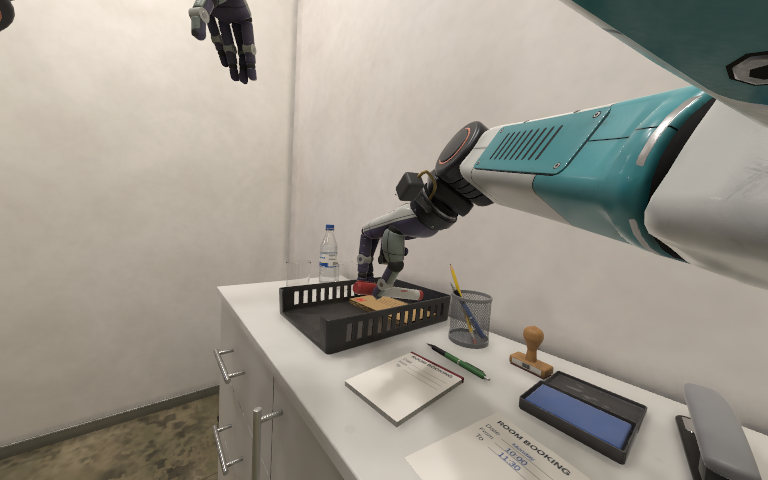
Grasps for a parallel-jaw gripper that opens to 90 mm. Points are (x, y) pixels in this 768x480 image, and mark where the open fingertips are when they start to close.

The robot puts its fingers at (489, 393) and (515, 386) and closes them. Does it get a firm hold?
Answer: No

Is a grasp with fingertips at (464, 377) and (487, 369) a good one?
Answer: Yes

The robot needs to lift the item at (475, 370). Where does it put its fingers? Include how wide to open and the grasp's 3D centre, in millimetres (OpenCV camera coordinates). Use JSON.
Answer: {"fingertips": [[453, 372], [480, 365]], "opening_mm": 60, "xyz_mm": [140, 215, 459]}

